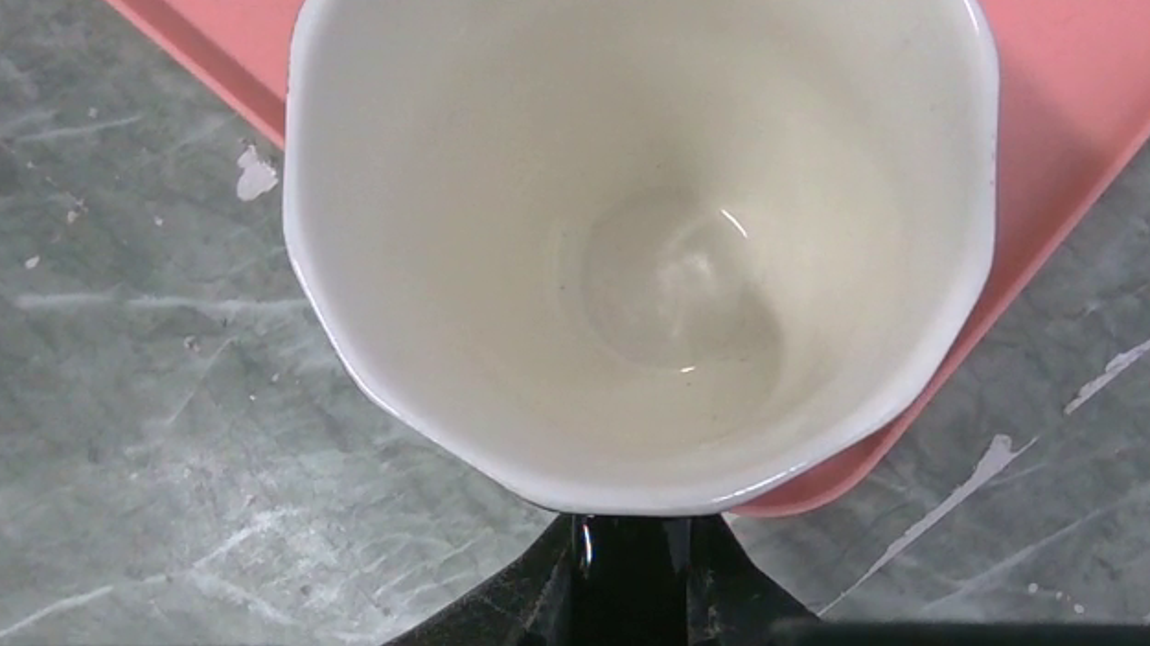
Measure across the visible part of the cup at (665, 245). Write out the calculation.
Actual span ≈ 8.3 cm
Endpoints: (289, 245), (990, 245)
Span in the image = 990 − 289 = 701 px
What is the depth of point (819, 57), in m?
0.12
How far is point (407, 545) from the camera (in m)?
0.21
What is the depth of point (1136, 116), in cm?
20.0
